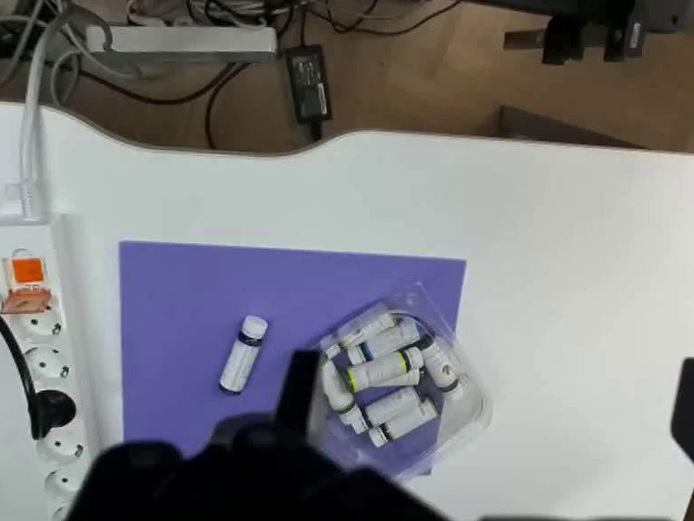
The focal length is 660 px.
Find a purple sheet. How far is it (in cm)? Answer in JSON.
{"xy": [189, 290], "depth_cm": 61.2}
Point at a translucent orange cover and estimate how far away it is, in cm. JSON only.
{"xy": [27, 300], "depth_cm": 55.0}
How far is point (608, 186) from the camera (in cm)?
66.0
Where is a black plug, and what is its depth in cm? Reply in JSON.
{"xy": [56, 410], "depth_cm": 59.5}
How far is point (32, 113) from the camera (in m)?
0.523
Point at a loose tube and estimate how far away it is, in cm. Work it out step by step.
Pixel: (243, 359)
Opposite edges: (228, 392), (259, 316)
Size in the image = √((259 − 228)² + (392 − 316)²) = 82 px
Real size ≈ 8.3 cm
Depth = focal length × real size / size in the image = 660 × 8.3 / 82 = 66.8 cm
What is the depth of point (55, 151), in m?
0.542
